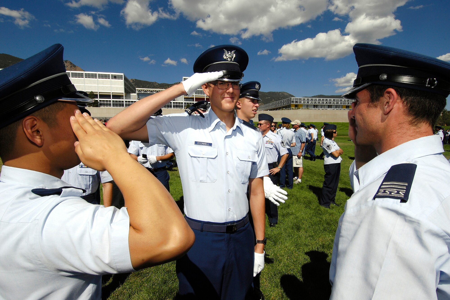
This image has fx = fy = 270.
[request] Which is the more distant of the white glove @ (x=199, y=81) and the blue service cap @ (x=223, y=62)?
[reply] The blue service cap
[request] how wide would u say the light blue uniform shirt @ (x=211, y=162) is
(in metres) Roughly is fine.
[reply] About 0.5 m
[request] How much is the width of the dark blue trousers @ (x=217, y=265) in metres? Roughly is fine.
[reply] About 0.4 m
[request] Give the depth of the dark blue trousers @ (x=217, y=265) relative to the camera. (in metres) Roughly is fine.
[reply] About 1.3 m
